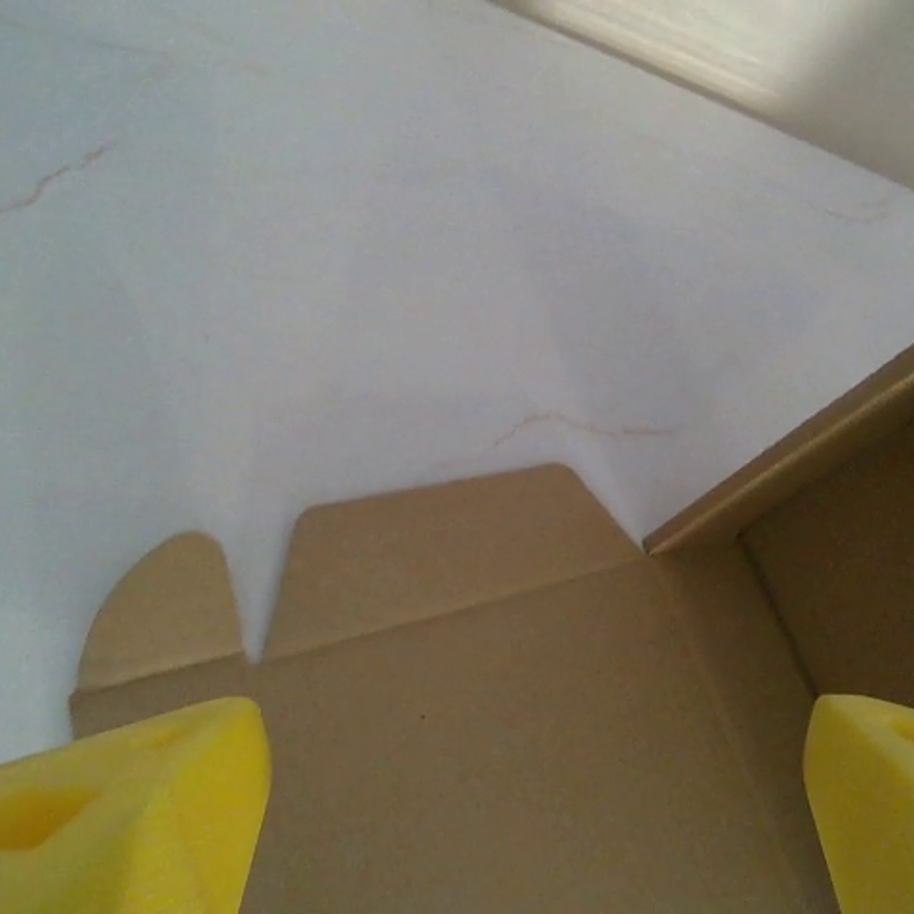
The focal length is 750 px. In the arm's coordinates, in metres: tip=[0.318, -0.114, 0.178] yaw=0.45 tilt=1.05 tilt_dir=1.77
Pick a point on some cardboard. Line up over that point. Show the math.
Cardboard: at (526, 713)
Spot straight below the gripper: (323, 837)
Gap right in the picture ≈ 0.064 m
Gap up in the picture ≈ 0.041 m
Picture right, in the arm's axes = (cos(yaw), sin(yaw)) = (cos(0.45), sin(0.45)) = (0.900, 0.435)
Picture up, in the arm's axes = (-sin(yaw), cos(yaw)) = (-0.435, 0.900)
Move = gap right × picture right + gap up × picture up = 0.064 × (0.900, 0.435) + 0.041 × (-0.435, 0.900) = (0.040, 0.065) m
New position = tip + move = (0.318, -0.114) + (0.040, 0.065) = (0.358, -0.049) m
Length of the move = √(0.040² + 0.065²) = 0.076 m
Lined up already (within 0.02 m)? 0.076 ≥ 0.02, so no
